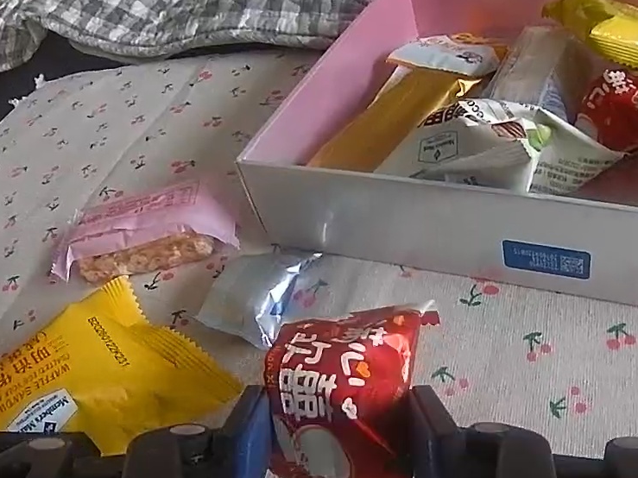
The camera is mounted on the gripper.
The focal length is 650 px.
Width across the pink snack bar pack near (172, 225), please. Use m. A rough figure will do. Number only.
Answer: 0.04
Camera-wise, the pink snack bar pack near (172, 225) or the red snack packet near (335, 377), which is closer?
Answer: red snack packet
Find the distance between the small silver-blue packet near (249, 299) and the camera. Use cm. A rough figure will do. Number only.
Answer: 25
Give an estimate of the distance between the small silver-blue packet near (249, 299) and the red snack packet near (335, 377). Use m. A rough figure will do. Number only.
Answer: 0.12
